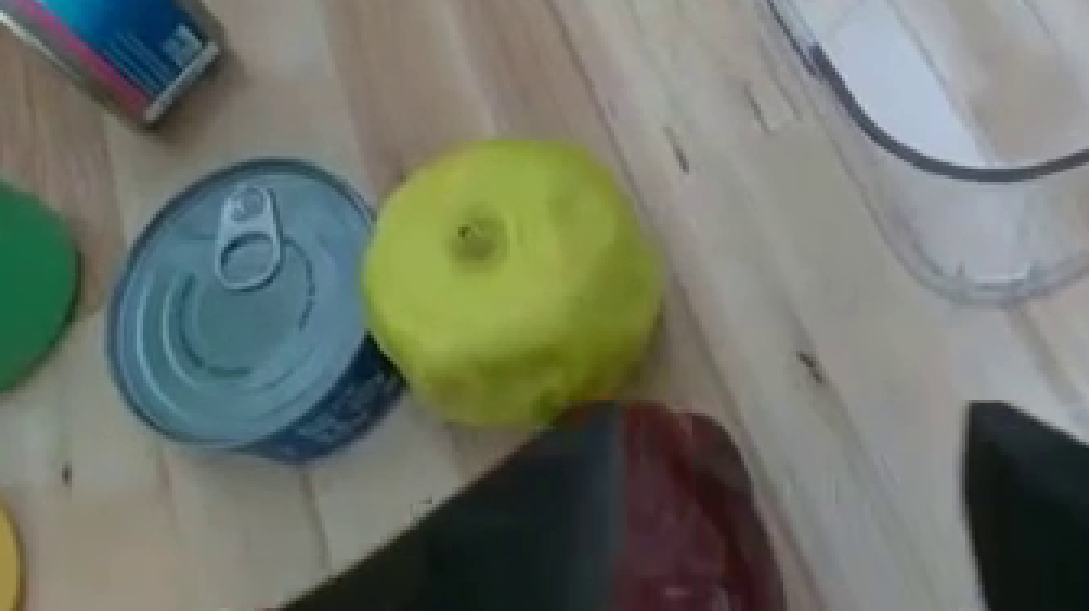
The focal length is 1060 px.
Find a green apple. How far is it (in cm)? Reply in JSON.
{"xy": [515, 268], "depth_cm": 24.8}
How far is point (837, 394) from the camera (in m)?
0.286
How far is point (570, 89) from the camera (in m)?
0.338
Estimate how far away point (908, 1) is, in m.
0.322
